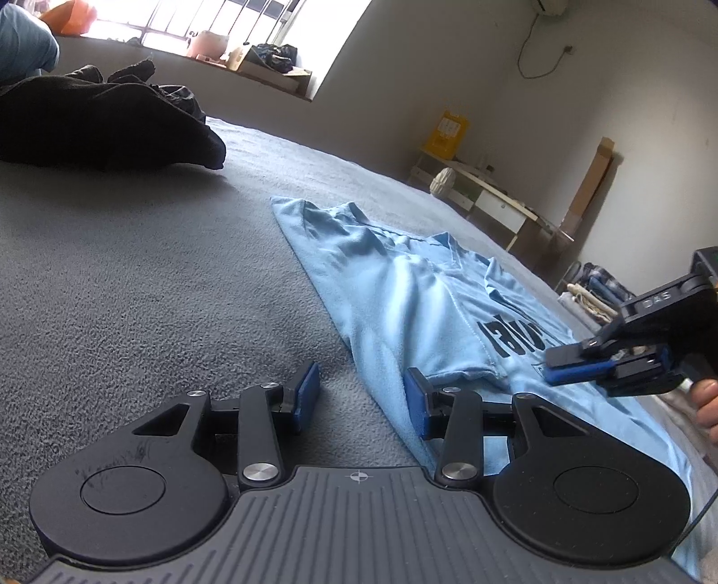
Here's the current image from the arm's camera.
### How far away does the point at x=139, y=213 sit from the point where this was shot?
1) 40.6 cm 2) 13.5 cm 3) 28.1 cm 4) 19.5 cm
4)

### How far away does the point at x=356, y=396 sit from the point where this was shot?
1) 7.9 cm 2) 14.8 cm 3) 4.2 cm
2)

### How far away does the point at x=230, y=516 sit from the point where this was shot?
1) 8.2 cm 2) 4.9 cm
2)

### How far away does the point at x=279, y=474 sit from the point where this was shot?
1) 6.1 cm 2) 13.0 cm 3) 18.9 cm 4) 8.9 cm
1)

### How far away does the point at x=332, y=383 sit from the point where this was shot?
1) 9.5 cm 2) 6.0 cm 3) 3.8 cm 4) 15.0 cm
4)

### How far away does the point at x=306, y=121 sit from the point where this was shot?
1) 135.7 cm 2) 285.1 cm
1)

